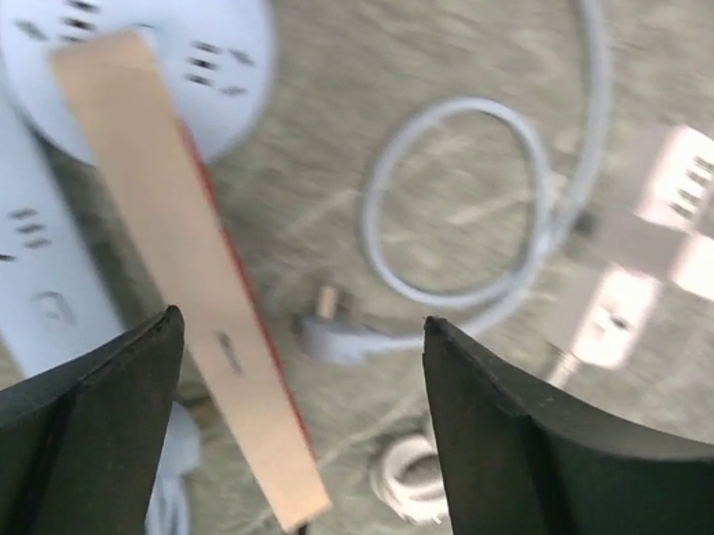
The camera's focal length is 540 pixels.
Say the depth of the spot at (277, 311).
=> About 289 millimeters from the camera.
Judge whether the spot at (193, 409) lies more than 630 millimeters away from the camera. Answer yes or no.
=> No.
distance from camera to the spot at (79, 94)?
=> The camera is 150 millimeters from the spot at (79, 94).
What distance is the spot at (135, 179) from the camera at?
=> Maybe 166 millimeters.
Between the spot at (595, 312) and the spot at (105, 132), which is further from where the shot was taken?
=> The spot at (595, 312) is farther.
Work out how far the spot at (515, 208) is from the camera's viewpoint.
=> It's about 335 millimeters away.
